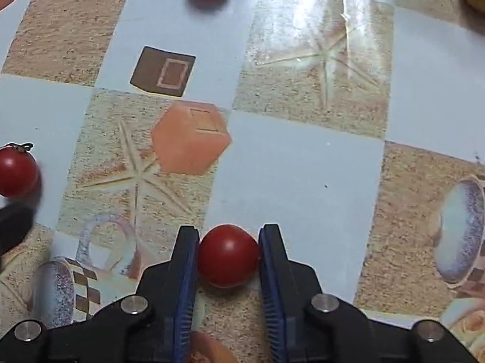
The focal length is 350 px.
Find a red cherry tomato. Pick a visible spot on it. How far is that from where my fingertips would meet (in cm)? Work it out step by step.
Where the fingertips would meet: pixel (229, 246), depth ≈ 12.9 cm
Red cherry tomato: pixel (227, 255), depth ≈ 10.9 cm
Ahead = object depth − fingertip depth = 10.9 − 12.9 = -2.0 cm
Right of the fingertips ≈ -0.1 cm
Down from the fingertips ≈ -0.3 cm
Distance = √(ahead² + right² + down²) = √((-2.0)² + (-0.1)² + (-0.3)²) = 2.0 cm
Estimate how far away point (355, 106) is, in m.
0.134
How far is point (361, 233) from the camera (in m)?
0.123
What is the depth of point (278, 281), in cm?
8.5
